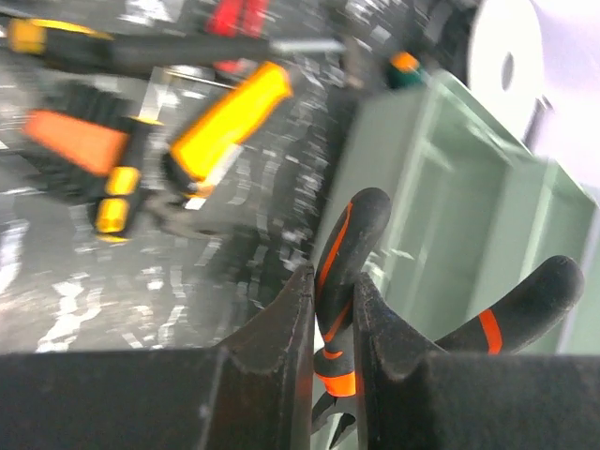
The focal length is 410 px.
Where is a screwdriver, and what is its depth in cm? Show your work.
Location: (120, 203)
Edges: (106, 240), (169, 74)
Apparent span = √((169 - 106)² + (240 - 74)²) = 178 px
Physical span ≈ 12.4 cm
Distance from the camera = focal length × physical span / apparent span = 410 × 12.4 / 178 = 28.6 cm
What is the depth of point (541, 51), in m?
0.59
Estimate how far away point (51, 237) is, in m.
0.26
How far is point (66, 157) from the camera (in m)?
0.25
